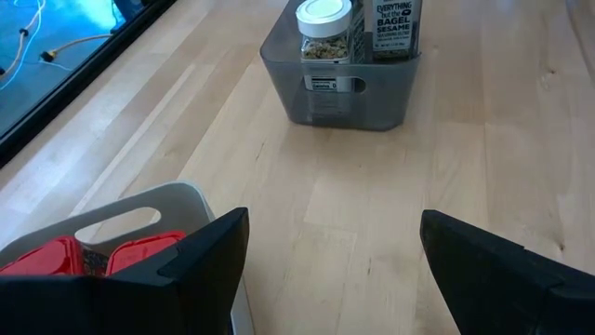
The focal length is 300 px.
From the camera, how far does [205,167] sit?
306 mm

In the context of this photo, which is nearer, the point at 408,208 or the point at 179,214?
the point at 179,214

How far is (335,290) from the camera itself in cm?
21.6

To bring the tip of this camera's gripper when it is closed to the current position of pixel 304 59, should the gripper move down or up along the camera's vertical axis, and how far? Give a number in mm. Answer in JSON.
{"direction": "up", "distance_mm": 114}

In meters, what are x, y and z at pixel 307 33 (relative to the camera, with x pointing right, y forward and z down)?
(0.005, 0.234, -0.108)

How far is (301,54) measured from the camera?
257 millimetres

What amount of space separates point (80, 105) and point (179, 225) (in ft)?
1.086

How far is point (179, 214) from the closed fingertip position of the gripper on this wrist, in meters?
0.127

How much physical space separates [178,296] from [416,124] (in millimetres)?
281

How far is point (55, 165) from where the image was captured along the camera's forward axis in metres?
0.347

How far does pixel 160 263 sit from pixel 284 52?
9.90 inches

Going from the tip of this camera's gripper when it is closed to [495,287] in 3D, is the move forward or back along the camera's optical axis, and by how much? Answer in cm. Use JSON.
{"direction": "back", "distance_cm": 4.0}

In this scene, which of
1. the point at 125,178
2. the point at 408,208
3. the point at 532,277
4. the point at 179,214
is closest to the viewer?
the point at 532,277

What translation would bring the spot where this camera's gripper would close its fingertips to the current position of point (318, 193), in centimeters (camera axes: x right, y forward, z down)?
(0.6, 15.7, 0.1)

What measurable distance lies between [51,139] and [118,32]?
22.4 cm

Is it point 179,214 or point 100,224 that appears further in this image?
point 100,224

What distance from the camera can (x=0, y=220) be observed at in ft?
1.017

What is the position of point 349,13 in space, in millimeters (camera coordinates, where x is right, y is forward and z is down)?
(37, 228, -120)

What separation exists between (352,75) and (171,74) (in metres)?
0.291

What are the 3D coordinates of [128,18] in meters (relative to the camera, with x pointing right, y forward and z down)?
(-0.308, 0.535, -0.274)

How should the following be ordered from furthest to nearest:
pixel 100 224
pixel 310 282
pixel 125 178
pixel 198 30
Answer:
1. pixel 198 30
2. pixel 125 178
3. pixel 100 224
4. pixel 310 282

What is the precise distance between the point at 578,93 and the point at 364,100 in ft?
0.695

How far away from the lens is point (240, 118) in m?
0.342

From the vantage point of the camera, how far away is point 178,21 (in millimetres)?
516

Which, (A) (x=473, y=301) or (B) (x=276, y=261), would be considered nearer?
(A) (x=473, y=301)

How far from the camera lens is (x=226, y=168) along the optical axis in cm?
30.0

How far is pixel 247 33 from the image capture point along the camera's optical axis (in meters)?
0.454
